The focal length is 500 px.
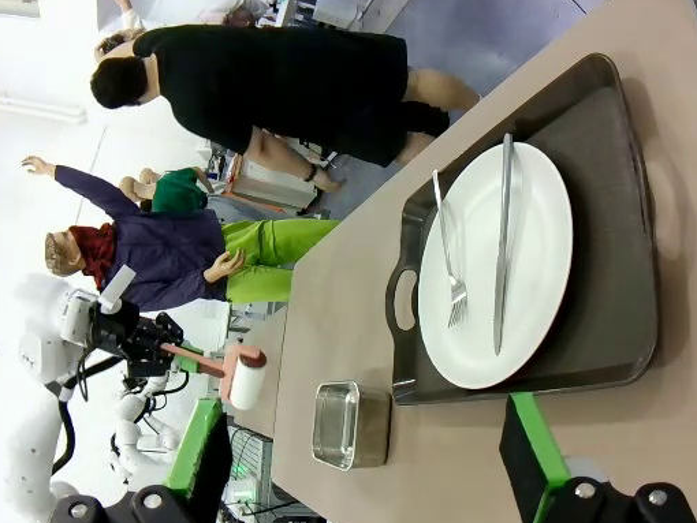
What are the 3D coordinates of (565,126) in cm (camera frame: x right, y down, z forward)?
(21.2, -13.5, 44.5)

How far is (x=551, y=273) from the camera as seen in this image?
409 mm

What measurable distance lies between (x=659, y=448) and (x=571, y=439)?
0.296 feet

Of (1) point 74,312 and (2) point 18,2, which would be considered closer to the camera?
(1) point 74,312

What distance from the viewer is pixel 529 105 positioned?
46.3 cm

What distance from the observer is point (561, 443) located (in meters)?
0.375

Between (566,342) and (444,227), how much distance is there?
9.31 inches

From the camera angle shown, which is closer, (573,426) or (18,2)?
(573,426)

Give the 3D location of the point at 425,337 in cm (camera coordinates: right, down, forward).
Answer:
(9.1, 9.1, 58.0)

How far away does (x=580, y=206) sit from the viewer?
408 millimetres

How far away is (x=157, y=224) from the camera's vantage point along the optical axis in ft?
6.892

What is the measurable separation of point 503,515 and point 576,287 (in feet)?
0.745

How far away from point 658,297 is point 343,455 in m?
0.592

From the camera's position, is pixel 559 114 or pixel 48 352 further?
pixel 48 352

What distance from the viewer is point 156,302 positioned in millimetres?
2044

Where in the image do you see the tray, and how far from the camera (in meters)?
(621, 215), 0.360 meters

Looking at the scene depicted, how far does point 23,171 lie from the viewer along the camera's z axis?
435.0cm

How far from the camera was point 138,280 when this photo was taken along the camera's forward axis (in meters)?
2.003
